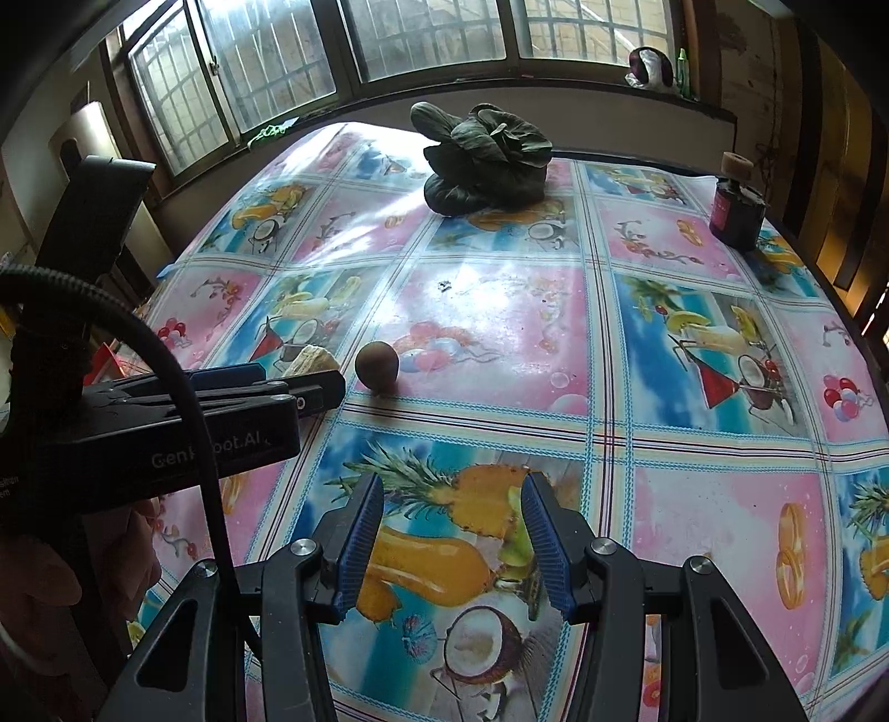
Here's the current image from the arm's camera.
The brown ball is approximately 23 millimeters in width.
